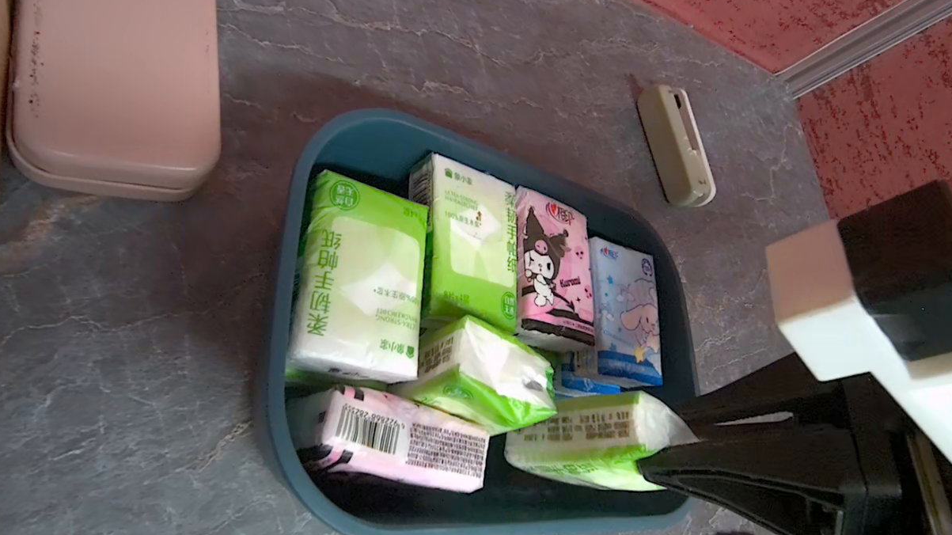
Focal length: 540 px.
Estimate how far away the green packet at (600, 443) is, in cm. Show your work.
Physical size ~ 3.8 cm
Endpoints: (598, 489), (604, 396)
Size in the image = sqrt((604 - 598)**2 + (489 - 396)**2) = 93 px
Depth = focal length * physical size / size in the image = 540 * 3.8 / 93 = 22.1 cm
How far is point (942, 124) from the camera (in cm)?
65.4
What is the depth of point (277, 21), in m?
0.293
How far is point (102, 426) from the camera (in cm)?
19.9
